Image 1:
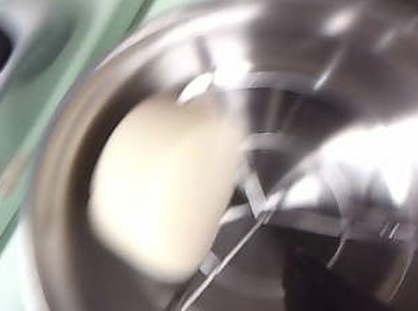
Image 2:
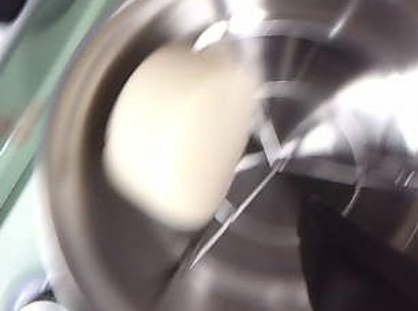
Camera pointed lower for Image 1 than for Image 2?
no
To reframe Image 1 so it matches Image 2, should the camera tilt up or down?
down
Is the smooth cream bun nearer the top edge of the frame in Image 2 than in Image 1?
yes
